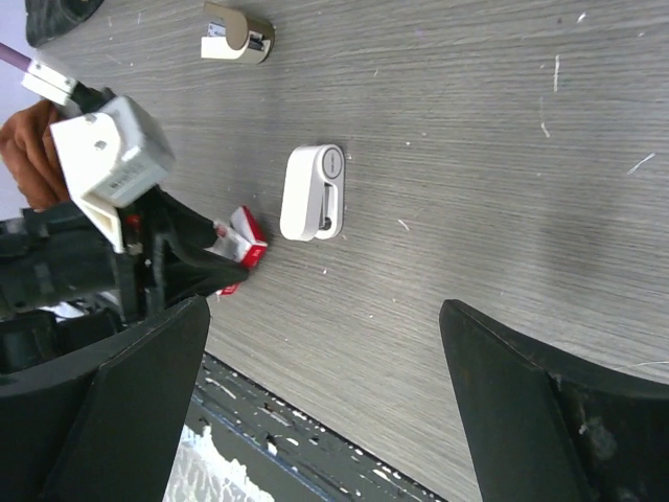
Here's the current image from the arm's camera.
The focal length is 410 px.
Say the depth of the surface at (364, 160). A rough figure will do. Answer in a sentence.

From the lens, the surface at (364, 160) is about 276 millimeters away.

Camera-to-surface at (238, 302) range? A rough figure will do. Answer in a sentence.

The surface at (238, 302) lies at roughly 384 millimeters from the camera.

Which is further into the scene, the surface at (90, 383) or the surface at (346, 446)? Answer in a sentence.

Looking at the surface at (90, 383) and the surface at (346, 446), the one further back is the surface at (346, 446).

